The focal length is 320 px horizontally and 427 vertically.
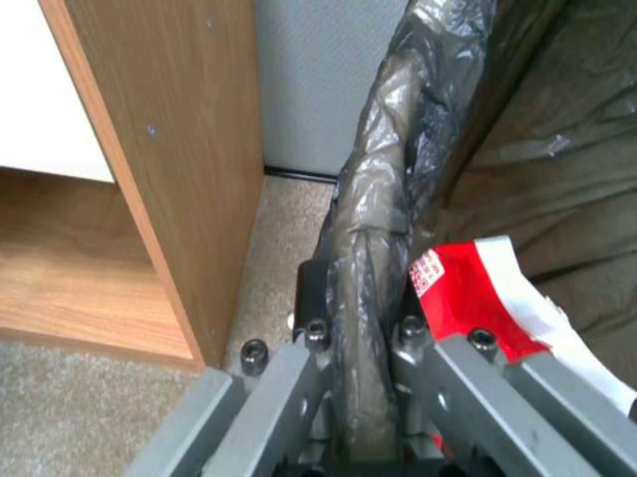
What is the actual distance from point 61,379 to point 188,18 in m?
0.386

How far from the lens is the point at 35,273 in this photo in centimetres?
41.0

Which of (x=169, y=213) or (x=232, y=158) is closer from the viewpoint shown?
(x=169, y=213)

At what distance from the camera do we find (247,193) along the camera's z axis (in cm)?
51.0

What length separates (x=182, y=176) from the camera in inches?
11.23

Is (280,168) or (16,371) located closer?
(16,371)

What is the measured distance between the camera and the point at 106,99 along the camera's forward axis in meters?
0.181

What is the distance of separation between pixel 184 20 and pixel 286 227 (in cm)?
32.7

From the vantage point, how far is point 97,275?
1.366 ft

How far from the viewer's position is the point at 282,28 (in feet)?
1.502

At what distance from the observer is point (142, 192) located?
22.4 centimetres

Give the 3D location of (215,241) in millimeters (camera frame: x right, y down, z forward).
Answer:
(-121, 2, 381)

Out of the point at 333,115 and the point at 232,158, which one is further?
the point at 333,115

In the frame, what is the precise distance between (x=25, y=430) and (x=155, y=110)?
0.376 m

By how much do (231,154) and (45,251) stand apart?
269 mm

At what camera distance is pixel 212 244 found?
0.374 m

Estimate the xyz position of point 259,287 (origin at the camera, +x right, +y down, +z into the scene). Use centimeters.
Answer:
(-9.2, 5.5, 50.4)
